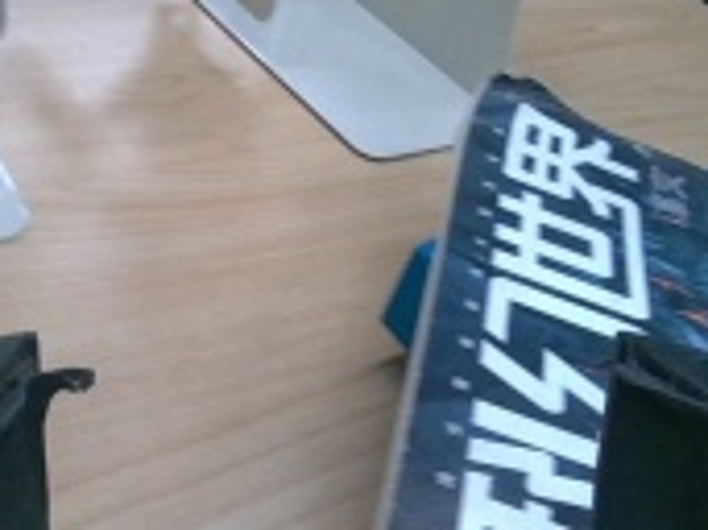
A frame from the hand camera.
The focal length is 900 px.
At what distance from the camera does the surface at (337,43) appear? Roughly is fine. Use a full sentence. The surface at (337,43) lies at roughly 41 cm from the camera.
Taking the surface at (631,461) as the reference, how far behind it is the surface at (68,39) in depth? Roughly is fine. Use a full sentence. Along the viewing axis, the surface at (68,39) lies beyond the surface at (631,461) by 24 cm.
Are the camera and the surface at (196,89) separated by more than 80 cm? nope
